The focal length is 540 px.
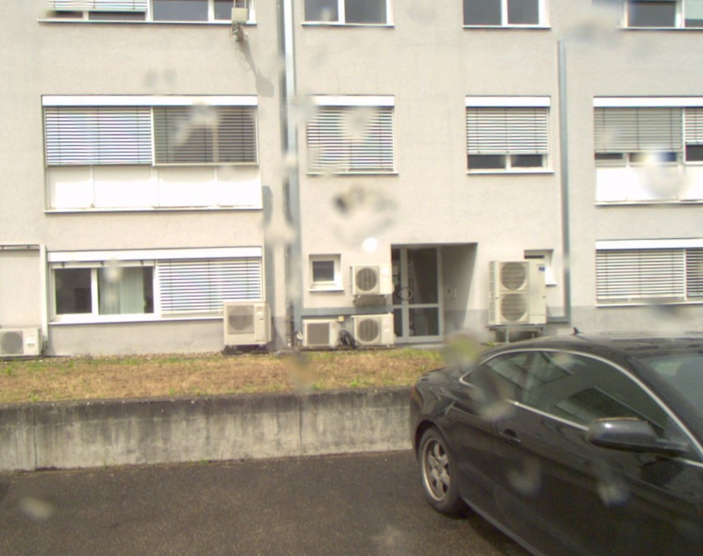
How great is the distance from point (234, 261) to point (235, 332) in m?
1.49

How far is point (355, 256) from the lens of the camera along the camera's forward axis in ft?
37.9

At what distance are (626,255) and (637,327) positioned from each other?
5.17 feet

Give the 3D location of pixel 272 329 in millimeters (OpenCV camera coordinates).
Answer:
(-1672, 1063, 10948)

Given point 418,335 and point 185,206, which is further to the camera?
point 418,335

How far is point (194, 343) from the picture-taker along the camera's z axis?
10.5 meters

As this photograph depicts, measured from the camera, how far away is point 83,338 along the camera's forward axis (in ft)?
32.2

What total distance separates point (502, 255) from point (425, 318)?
3113 mm

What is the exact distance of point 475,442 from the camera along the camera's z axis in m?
3.54

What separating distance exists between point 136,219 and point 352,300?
459 centimetres

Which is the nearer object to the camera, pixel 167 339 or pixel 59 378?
pixel 59 378

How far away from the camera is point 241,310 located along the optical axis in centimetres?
1034

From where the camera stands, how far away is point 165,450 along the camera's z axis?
5068mm

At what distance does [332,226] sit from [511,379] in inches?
319

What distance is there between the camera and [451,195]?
1221 cm

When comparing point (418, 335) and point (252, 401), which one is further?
point (418, 335)

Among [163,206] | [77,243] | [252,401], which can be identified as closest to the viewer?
[252,401]

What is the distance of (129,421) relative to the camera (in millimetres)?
4988

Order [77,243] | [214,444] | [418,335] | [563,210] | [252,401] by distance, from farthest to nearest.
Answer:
[418,335]
[563,210]
[77,243]
[252,401]
[214,444]

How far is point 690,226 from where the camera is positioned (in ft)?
45.2

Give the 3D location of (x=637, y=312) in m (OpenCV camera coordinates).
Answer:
(5.95, 0.82, 13.31)

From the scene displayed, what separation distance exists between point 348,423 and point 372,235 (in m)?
6.42

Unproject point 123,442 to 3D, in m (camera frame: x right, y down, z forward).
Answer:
(-2.26, 1.62, 4.92)
